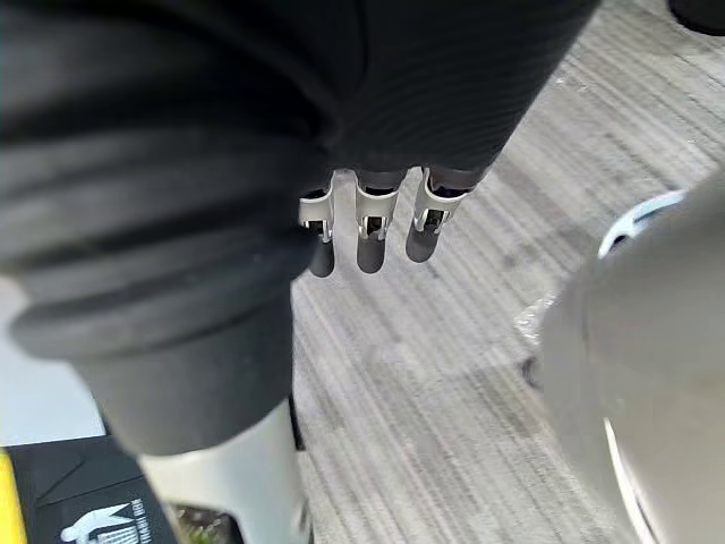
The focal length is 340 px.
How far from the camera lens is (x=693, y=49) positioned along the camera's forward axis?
0.467 metres

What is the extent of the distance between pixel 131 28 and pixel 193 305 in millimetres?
33

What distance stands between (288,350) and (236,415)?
0.015 metres

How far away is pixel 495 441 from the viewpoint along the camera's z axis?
0.503 meters

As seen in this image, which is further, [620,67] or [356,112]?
[620,67]

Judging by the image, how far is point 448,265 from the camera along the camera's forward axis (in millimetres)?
576

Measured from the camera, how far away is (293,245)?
5.8cm

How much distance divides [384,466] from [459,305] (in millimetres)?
296

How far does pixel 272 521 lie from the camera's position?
71 millimetres

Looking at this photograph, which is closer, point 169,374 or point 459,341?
point 169,374

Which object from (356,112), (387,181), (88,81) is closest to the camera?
(88,81)

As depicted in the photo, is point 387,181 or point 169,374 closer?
point 169,374

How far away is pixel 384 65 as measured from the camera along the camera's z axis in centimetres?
4.8

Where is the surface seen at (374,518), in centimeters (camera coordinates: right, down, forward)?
(3.6, 38.7, 56.9)

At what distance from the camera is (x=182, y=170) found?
1.68 inches

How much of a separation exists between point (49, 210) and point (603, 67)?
717mm

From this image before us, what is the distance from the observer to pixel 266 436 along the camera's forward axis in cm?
6.6

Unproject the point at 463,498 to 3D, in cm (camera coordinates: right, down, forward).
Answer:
(16.6, 31.7, 51.1)

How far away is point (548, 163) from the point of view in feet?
1.752

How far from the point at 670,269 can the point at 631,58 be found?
0.579 m

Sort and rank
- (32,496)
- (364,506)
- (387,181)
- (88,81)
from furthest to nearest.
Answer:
(364,506)
(32,496)
(387,181)
(88,81)

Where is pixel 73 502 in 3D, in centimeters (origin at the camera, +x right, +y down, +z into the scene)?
(-37.2, 28.8, 44.8)

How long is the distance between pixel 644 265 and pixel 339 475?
1.959ft
